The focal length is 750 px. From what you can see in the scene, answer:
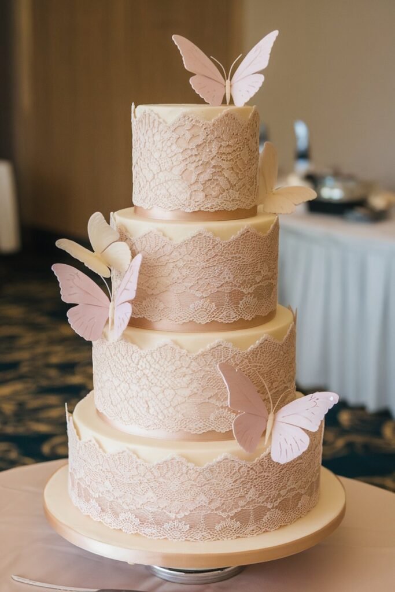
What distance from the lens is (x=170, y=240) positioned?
1.25 metres

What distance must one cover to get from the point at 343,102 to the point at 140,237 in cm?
477

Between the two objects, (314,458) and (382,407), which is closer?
(314,458)

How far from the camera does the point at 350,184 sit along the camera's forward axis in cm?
413

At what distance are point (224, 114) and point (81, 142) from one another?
6550 mm

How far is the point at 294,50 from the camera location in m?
5.93

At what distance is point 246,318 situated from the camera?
1313mm

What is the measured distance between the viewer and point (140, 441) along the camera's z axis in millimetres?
1264

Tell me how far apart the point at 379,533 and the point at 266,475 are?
0.99 ft

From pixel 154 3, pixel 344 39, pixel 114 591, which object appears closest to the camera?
pixel 114 591

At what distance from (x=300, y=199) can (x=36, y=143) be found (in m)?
7.28

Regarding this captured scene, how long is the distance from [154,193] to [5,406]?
2.78 m

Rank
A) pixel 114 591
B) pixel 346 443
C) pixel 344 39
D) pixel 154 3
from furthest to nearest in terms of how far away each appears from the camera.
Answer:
pixel 154 3 > pixel 344 39 > pixel 346 443 > pixel 114 591

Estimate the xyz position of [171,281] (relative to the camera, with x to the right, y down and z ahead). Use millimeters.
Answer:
(-44, -25, 1266)

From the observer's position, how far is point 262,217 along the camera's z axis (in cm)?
135

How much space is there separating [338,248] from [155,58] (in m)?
3.67

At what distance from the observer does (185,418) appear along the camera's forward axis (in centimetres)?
126

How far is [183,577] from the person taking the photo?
4.12 feet

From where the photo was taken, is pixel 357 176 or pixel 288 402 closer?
pixel 288 402

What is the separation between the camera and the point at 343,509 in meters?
1.35

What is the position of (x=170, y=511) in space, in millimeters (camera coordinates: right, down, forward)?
(-44, 354, 1226)

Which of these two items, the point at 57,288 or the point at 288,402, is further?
the point at 57,288

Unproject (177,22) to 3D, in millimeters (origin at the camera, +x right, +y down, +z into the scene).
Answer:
(-171, -2379, 6500)
